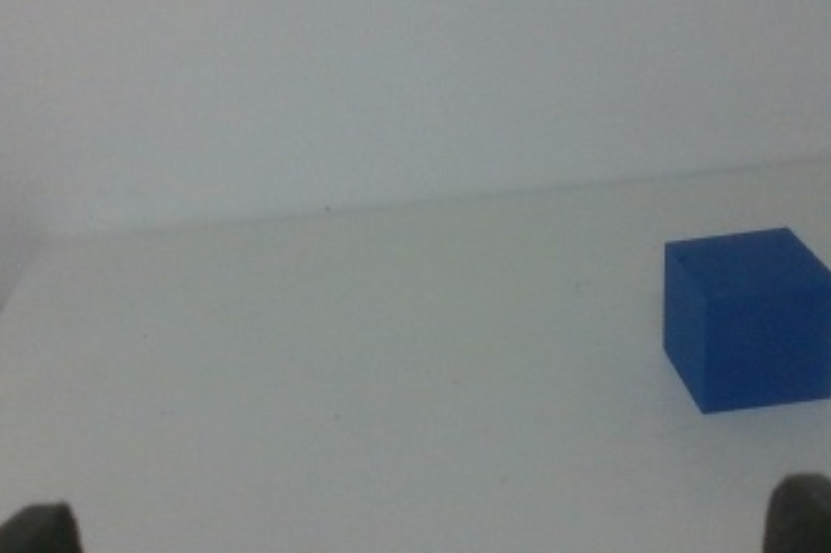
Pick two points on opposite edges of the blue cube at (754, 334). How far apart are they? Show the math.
True size ≈ 7.0 cm
Endpoints: (742, 233), (763, 405)
Apparent size = √((763 − 742)² + (405 − 233)²) = 173 px
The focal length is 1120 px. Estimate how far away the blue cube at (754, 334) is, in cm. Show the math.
Distance from the camera = focal length × true size / apparent size = 1120 × 7.0 / 173 = 45.3 cm
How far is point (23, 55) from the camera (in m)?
0.606
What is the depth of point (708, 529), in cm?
37.7
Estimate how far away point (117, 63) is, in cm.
60.9
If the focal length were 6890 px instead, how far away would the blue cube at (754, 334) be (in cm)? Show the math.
Distance from the camera = focal length × true size / apparent size = 6890 × 7.0 / 173 = 278.8 cm
